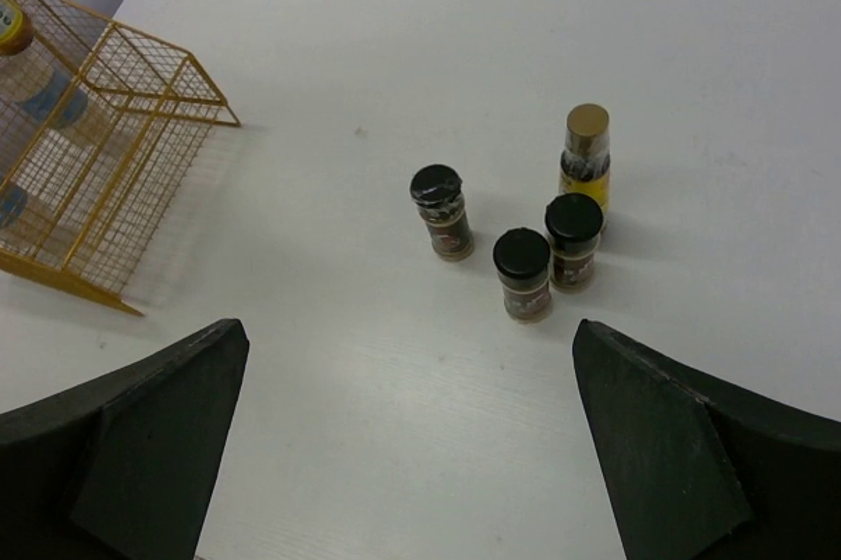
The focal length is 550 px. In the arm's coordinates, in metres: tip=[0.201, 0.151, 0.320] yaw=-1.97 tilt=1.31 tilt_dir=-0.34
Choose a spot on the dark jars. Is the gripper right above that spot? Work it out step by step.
Dark jars: at (524, 273)
Where the gripper would land: (504, 453)
Gap right in the image ≈ 0.030 m
Gap up in the image ≈ 0.109 m
Image right, in the arm's axes = (cos(yaw), sin(yaw)) = (cos(-1.97), sin(-1.97)) = (-0.389, -0.921)
Image up, in the arm's axes = (-sin(yaw), cos(yaw)) = (0.921, -0.389)
Move = gap right × image right + gap up × image up = 0.030 × (-0.389, -0.921) + 0.109 × (0.921, -0.389) = (0.089, -0.070) m
New position = tip + move = (0.201, 0.151) + (0.089, -0.070) = (0.290, 0.081) m
Length of the move = √(0.089² + (-0.070)²) = 0.113 m
Lined up (within 0.02 m)? 0.113 ≥ 0.02, so no
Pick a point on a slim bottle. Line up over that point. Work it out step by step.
Slim bottle: at (585, 159)
Where the gripper would land: (504, 453)
Gap right in the image ≈ 0.081 m
Gap up in the image ≈ 0.184 m
Image right, in the arm's axes = (cos(yaw), sin(yaw)) = (cos(-1.97), sin(-1.97)) = (-0.389, -0.921)
Image up, in the arm's axes = (-sin(yaw), cos(yaw)) = (0.921, -0.389)
Move = gap right × image right + gap up × image up = 0.081 × (-0.389, -0.921) + 0.184 × (0.921, -0.389) = (0.138, -0.146) m
New position = tip + move = (0.201, 0.151) + (0.138, -0.146) = (0.339, 0.005) m
Length of the move = √(0.138² + (-0.146)²) = 0.201 m
Lined up to begin with (within 0.02 m)? 0.201 ≥ 0.02, so no
